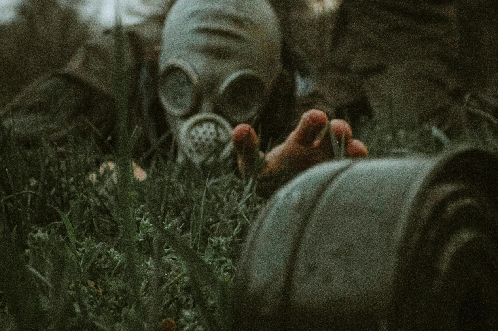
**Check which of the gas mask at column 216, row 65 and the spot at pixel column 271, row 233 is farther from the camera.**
The gas mask at column 216, row 65

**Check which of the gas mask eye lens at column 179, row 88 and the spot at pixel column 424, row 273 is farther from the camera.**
The gas mask eye lens at column 179, row 88

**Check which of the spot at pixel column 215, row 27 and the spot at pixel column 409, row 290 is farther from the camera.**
The spot at pixel column 215, row 27

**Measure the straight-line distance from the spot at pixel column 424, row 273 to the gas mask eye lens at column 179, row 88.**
75.8 centimeters

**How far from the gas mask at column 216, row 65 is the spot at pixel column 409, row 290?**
75.5 centimeters

